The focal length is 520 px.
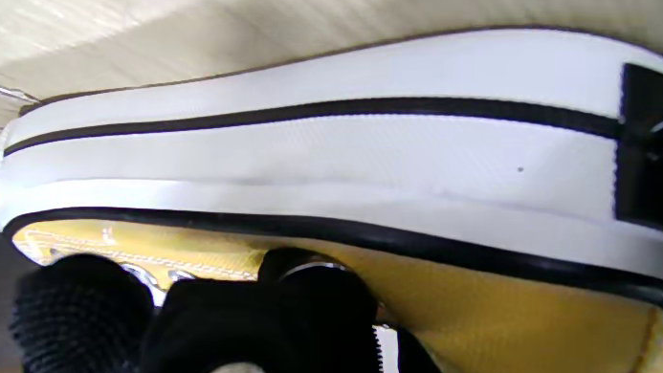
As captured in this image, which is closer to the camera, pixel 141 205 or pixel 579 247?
pixel 579 247

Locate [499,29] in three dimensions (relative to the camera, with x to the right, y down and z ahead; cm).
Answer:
(2.3, -2.1, 7.5)

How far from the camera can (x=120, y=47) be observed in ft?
0.336

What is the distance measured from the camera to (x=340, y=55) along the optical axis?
0.290 feet

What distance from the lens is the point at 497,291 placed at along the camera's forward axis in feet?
0.234

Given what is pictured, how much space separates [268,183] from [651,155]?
54 mm

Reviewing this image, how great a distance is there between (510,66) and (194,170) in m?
0.057

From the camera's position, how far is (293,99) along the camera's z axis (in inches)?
3.52

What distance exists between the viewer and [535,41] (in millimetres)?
72

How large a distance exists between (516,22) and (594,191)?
2.6cm

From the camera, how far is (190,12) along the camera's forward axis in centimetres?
8.7

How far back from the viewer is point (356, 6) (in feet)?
0.259

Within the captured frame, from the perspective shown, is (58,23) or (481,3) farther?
(58,23)

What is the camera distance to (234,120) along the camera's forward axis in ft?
0.315

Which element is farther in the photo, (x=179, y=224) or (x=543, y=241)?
(x=179, y=224)

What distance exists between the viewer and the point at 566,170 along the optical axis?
0.068m

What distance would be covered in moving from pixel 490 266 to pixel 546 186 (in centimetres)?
1.2

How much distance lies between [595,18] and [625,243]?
0.098 feet

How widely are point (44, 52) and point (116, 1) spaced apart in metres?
0.036

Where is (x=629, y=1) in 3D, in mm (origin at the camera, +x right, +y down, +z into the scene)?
(37, -23, 70)

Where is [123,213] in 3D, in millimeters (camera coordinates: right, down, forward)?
(-43, 6, 106)
